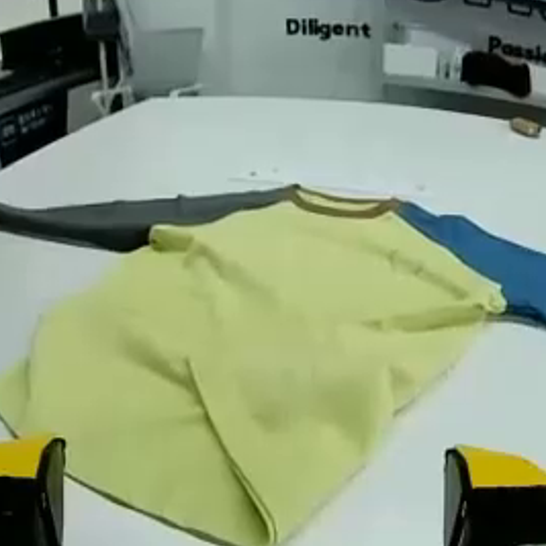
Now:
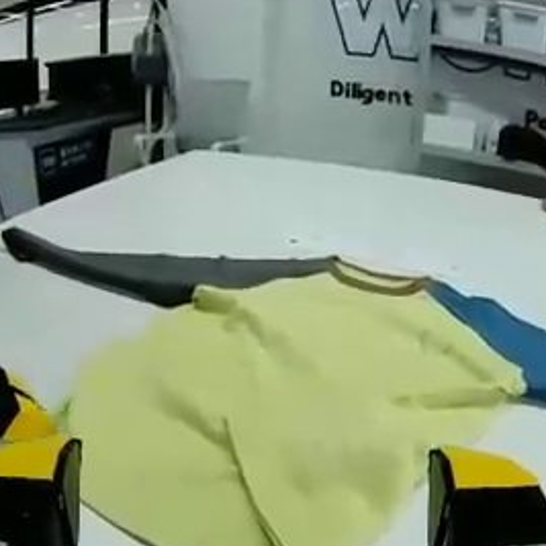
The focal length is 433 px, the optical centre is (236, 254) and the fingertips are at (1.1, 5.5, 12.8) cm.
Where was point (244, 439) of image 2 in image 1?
[208, 379]
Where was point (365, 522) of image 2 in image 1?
[340, 456]
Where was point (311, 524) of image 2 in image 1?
[284, 464]
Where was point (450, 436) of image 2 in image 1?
[427, 362]
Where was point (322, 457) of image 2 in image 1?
[291, 390]
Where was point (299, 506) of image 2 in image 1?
[270, 445]
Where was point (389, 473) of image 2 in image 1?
[364, 402]
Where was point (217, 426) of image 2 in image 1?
[179, 367]
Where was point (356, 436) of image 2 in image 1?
[327, 366]
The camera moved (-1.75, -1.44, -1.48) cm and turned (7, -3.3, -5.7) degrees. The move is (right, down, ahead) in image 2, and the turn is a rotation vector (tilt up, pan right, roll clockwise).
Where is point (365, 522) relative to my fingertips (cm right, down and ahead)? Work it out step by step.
Same point in image 1: (340, 456)
Lens distortion: too large to triangulate
Depth by eye ≈ 20.2 cm
Right of the camera ≈ 7.2 cm
Down from the camera ≈ 15.1 cm
From the fingertips = (right, down, depth) - fingertips = (7.2, 15.1, 20.2) - (1.1, 5.5, 12.8) = (6.1, 9.6, 7.4) cm
Between the fingers? no
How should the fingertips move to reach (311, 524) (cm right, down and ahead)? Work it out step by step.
Same point in image 1: (284, 464)
Lens distortion: too large to triangulate
Depth by eye ≈ 20.2 cm
Right of the camera ≈ 4.2 cm
Down from the camera ≈ 14.9 cm
From the fingertips = (right, down, depth) - fingertips = (4.2, 14.9, 20.2) - (1.1, 5.5, 12.8) = (3.1, 9.4, 7.4) cm
Between the fingers? no
